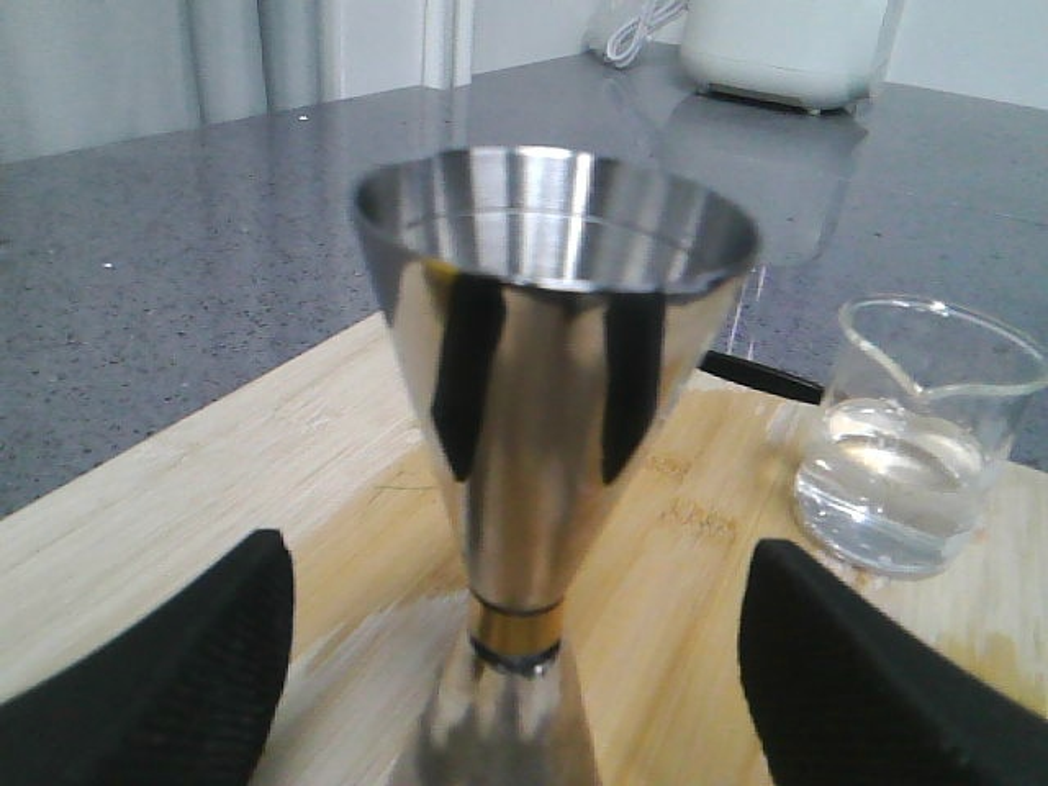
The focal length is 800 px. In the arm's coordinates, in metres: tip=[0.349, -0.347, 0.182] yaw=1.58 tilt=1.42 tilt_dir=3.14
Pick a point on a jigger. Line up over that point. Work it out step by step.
Jigger: at (559, 285)
Going straight down, the gripper lands at: (515, 633)
Error right in the picture: about -0.003 m
Error up in the picture: about -0.018 m, ignoring height (the point only appears above the landing spot because of the viewpoint)
Picture right, in the arm's axes = (cos(yaw), sin(yaw)) = (cos(1.58), sin(1.58)) = (-0.009, 1.000)
Picture up, in the arm's axes = (-sin(yaw), cos(yaw)) = (-1.000, -0.009)
Move = error right * picture right + error up * picture up = -0.003 * (-0.009, 1.000) + (-0.018) * (-1.000, -0.009) = (0.018, -0.003) m
New position = tip + move = (0.349, -0.347) + (0.018, -0.003) = (0.367, -0.350) m
Distance to move = sqrt(0.018^2 + (-0.003)^2) = 0.018 m
Lined up already (within 0.02 m)? 0.018 < 0.02, so yes
